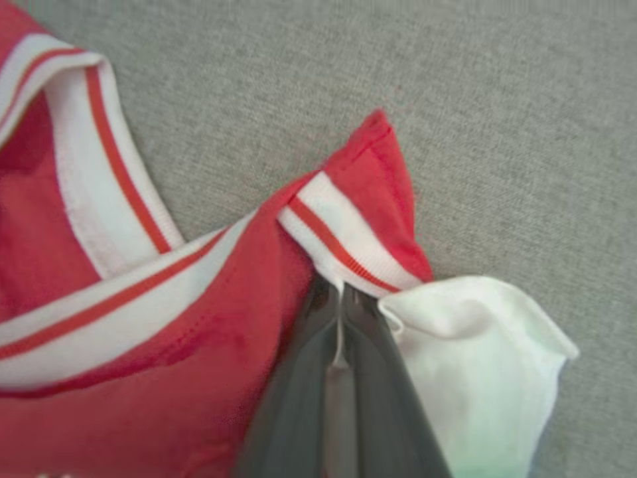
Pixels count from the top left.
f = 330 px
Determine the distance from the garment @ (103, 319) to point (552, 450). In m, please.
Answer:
0.143 meters.
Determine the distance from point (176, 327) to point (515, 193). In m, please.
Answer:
0.111 meters.
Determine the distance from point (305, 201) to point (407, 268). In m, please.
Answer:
0.036 meters.
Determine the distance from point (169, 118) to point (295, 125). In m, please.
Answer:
0.037 meters.
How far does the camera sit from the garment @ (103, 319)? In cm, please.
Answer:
8.6 centimeters.
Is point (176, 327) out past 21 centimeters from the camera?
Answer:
No.
